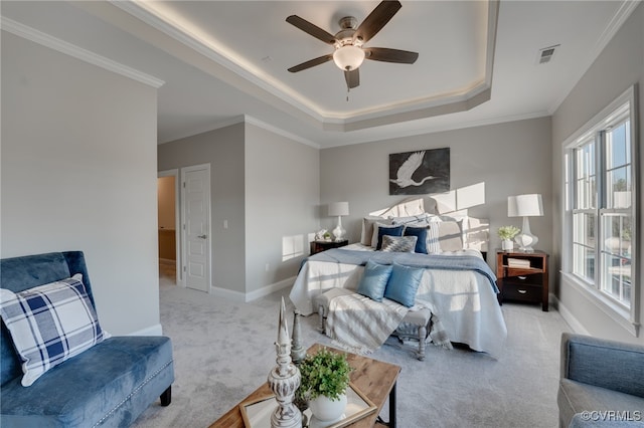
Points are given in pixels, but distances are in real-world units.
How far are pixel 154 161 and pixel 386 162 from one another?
3.68 meters

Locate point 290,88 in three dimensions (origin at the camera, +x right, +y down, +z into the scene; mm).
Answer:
(-426, -1686, 3744)

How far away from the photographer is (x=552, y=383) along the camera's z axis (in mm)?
2049

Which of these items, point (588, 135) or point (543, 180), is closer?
point (588, 135)

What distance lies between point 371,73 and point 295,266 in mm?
3334

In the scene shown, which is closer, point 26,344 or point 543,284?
point 26,344

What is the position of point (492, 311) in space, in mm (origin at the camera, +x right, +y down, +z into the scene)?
(1507, 867, 2459)

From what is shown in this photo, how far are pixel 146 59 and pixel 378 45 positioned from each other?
2190 mm

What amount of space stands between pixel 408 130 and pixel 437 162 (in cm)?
73

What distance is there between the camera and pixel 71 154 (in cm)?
235

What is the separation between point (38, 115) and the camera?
2.16 meters

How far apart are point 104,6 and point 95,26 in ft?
0.55

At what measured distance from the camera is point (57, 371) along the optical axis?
1.48 m

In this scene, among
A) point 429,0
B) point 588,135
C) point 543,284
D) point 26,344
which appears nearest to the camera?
point 26,344

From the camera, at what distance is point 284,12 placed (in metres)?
2.27

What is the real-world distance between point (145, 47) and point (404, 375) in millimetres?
3422

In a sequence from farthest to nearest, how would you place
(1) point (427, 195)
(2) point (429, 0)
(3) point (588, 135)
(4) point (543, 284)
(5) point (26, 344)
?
(1) point (427, 195)
(4) point (543, 284)
(3) point (588, 135)
(2) point (429, 0)
(5) point (26, 344)

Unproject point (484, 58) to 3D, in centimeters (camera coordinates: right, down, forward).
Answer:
(174, -167, 299)

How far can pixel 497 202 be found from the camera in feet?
13.9

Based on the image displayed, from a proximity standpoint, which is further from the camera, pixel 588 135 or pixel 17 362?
pixel 588 135

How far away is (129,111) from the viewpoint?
8.94ft

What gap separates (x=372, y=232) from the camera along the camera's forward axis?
15.3 ft

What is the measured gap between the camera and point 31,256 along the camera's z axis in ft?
6.00
